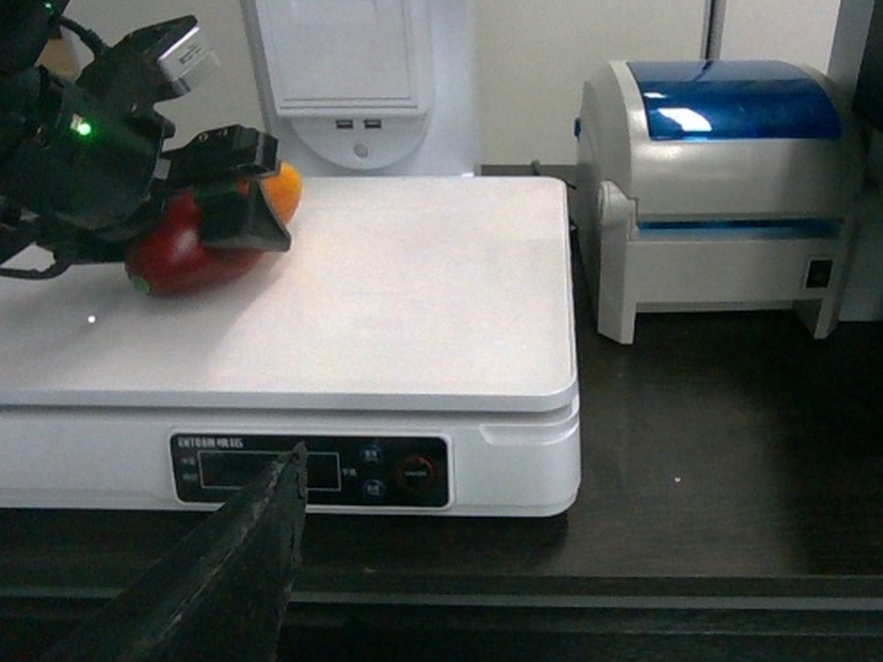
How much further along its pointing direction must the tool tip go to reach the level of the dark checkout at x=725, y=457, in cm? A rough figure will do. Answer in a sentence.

The remaining forward travel before the fingers are even with the dark checkout at x=725, y=457 is 25 centimetres.

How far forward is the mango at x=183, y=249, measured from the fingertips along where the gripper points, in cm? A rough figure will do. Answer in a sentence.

Ignoring sideways offset, the mango at x=183, y=249 is ahead of the fingertips along the tool axis by 26 centimetres.

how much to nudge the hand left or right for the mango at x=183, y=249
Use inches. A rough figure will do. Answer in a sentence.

Compared with the fingertips, the mango at x=183, y=249 sits off to the side by 7 inches to the left.

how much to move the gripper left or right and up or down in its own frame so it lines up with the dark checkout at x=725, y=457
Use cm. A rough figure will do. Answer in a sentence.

In the gripper's own frame, pointing the fingers straight at the dark checkout at x=725, y=457 calls for a shift of 11 centimetres to the right and 21 centimetres down.

